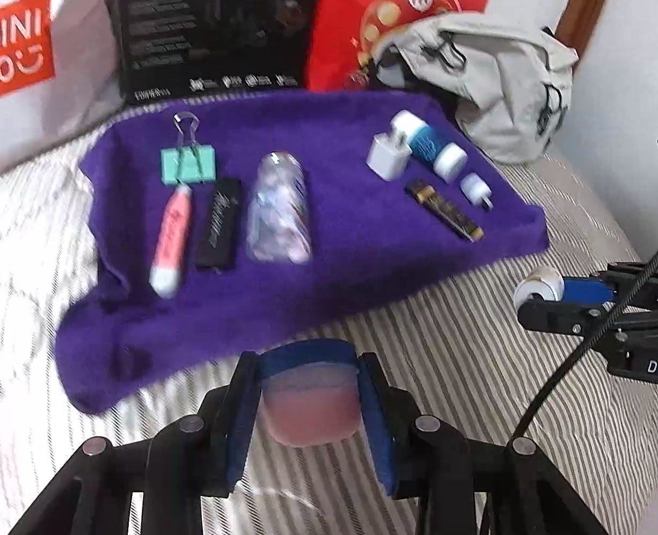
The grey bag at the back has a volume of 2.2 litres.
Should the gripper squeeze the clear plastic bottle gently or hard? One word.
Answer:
Gently
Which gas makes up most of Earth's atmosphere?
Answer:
Nitrogen
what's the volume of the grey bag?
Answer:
2.2 litres
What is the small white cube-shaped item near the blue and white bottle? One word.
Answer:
Charger
Work out how far the pink jar located at column 310, row 412 is from the camera's viewpoint. A rough figure will do.
Answer:
10 cm
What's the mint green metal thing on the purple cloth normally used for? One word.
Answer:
Clipping
